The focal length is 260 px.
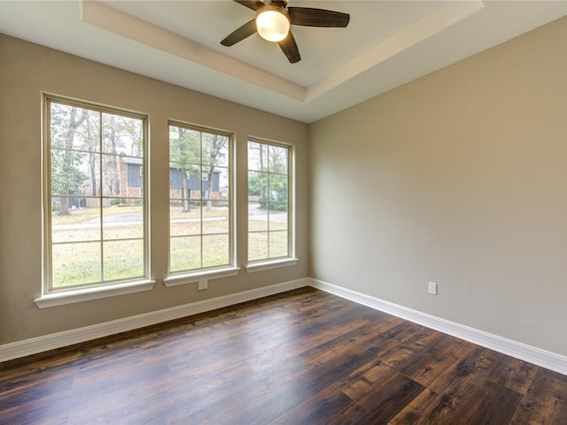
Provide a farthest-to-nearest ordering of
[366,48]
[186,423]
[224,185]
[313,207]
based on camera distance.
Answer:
1. [313,207]
2. [224,185]
3. [366,48]
4. [186,423]

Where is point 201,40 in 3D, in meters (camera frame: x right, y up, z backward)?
(-0.75, 1.58, -2.42)

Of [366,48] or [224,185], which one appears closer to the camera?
[366,48]

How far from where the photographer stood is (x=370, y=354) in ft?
7.02

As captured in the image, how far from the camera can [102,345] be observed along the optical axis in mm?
2350

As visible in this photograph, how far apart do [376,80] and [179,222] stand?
2.69 metres

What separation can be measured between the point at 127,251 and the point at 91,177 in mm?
798

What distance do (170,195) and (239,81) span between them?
56.9 inches

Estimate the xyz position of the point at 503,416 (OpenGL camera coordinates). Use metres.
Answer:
(1.30, -1.21, -1.49)

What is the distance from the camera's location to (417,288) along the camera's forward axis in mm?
2729

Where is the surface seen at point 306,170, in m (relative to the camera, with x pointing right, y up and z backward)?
(0.38, 0.67, -4.11)

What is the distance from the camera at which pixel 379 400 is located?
1630 mm

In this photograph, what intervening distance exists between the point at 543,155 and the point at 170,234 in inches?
138

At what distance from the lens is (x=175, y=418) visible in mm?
1531

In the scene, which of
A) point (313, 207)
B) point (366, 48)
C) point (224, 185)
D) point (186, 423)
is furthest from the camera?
point (313, 207)

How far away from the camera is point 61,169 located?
2.44 meters

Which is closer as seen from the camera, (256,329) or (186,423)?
(186,423)

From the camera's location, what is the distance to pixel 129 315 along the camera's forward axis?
265 cm

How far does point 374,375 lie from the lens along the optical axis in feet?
6.13

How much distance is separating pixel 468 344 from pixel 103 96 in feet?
13.4

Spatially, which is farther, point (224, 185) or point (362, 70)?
point (224, 185)

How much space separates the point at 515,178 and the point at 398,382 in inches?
73.6

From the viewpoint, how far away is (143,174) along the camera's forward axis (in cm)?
280
